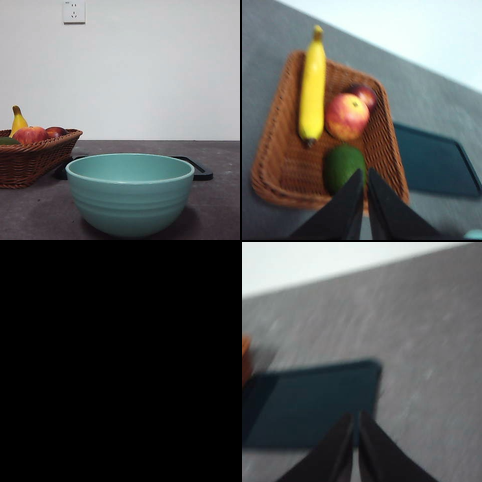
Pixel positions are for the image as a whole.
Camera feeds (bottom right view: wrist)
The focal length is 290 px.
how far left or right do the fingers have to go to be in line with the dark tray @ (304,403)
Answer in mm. 79 millimetres to the left
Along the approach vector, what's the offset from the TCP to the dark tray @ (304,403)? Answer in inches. 11.7 inches
